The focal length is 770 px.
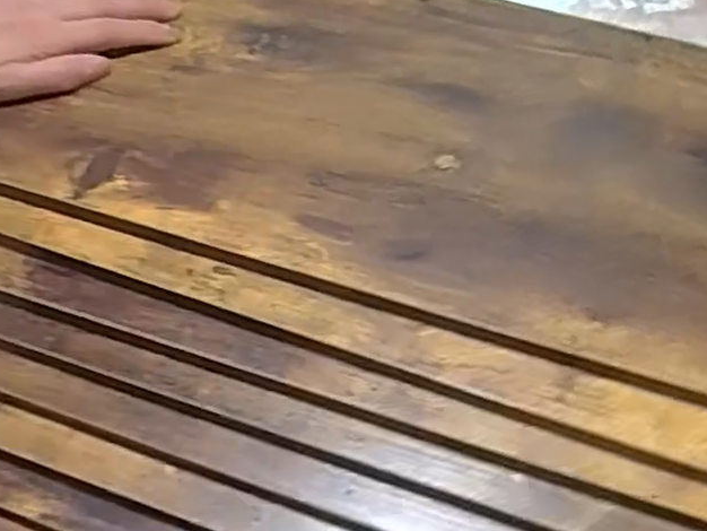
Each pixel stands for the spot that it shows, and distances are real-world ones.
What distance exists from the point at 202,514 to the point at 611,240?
0.785ft

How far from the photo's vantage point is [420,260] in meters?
0.39

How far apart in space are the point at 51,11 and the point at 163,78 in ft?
0.25

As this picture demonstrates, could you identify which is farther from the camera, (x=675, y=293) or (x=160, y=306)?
(x=160, y=306)

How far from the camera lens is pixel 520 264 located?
1.250ft

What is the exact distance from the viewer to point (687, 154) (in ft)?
1.42

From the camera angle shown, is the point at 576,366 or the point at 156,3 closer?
the point at 576,366

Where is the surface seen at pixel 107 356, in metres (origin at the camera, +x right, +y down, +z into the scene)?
(-0.119, 0.043, 0.404)

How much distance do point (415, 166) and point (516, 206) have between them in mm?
61

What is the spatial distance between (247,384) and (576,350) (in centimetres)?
16.0

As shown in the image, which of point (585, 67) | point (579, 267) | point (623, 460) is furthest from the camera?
point (585, 67)

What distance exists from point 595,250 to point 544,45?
18.3 centimetres

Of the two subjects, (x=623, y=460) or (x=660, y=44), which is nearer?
(x=623, y=460)

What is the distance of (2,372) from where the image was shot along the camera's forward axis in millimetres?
416

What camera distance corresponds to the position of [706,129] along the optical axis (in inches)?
17.54

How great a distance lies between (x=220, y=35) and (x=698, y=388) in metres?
0.37

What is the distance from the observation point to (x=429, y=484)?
36.0 cm

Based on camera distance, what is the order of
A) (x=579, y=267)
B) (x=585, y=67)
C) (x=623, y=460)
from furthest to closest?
(x=585, y=67) > (x=579, y=267) > (x=623, y=460)

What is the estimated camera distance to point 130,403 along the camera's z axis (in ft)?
1.32

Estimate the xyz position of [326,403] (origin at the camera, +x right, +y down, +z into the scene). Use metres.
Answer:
(-0.011, 0.064, 0.375)

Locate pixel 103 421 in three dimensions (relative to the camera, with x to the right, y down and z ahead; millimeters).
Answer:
(-118, 73, 397)

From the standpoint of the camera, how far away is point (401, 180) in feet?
1.38

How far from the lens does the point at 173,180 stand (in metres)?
0.43
